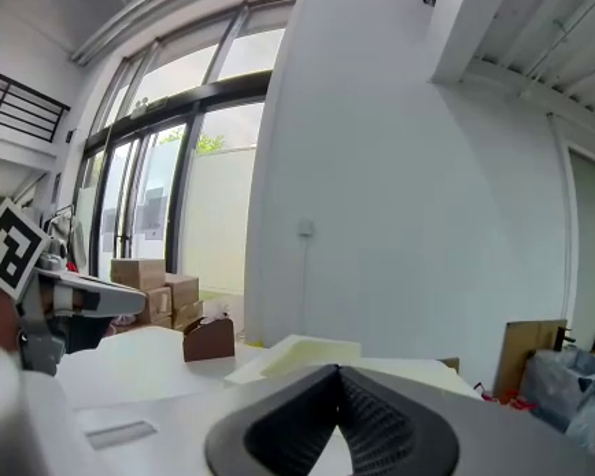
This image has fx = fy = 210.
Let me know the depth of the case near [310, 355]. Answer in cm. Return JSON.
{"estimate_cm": 57.4}

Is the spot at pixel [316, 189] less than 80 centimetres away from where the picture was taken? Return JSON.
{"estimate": false}

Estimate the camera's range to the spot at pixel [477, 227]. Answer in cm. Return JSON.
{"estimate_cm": 95.5}

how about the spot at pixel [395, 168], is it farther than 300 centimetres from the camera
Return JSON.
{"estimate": false}

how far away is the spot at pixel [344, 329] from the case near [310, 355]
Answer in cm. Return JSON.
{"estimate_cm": 60.4}

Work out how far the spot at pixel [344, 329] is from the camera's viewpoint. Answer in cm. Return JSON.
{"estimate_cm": 110.3}

